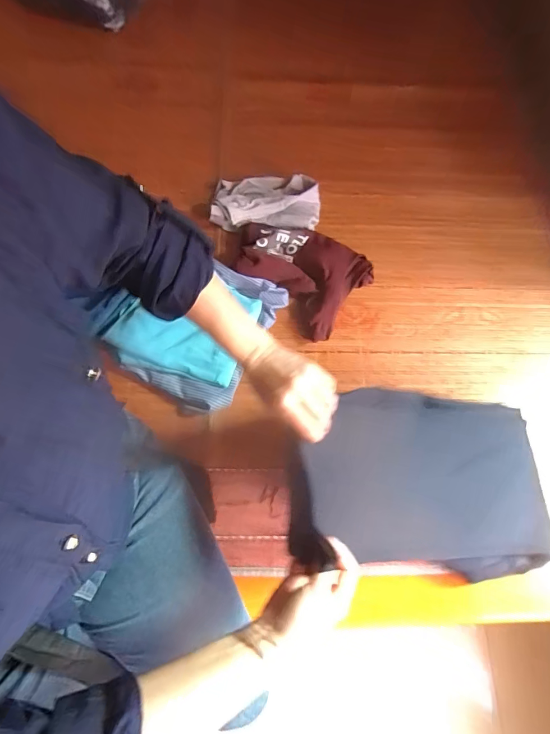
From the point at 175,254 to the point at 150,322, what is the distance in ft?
0.873

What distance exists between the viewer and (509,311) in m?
0.729

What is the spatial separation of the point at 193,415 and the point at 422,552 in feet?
1.299

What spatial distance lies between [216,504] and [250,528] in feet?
0.206

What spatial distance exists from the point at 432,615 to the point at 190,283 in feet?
1.936

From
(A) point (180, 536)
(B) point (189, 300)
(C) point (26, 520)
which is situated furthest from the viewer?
(A) point (180, 536)

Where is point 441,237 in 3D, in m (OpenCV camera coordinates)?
(0.342, -0.260, 0.795)

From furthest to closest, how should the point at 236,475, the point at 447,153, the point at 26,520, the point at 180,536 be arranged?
the point at 447,153 > the point at 236,475 > the point at 180,536 > the point at 26,520

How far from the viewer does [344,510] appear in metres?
0.497

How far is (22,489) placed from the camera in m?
0.215

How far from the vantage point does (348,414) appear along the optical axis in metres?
0.523

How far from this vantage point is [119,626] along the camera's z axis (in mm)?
446

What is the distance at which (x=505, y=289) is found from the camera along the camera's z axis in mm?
746

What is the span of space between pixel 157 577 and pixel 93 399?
0.304 m

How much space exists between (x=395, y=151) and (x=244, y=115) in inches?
13.91

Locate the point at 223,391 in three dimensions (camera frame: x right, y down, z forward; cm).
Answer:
(-8.5, 4.3, 64.0)

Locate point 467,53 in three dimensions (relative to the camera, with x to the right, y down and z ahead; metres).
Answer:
(0.531, -0.858, 1.087)

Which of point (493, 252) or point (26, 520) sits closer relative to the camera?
point (26, 520)

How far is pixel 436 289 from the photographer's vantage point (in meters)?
0.746

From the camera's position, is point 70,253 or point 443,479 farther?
point 443,479

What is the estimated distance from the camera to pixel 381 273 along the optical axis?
0.755 metres

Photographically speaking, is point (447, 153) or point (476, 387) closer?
point (476, 387)

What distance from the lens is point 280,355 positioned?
459 mm
